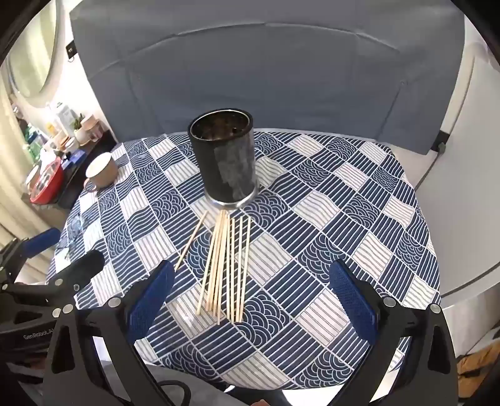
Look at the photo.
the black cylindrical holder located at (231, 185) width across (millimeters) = 96
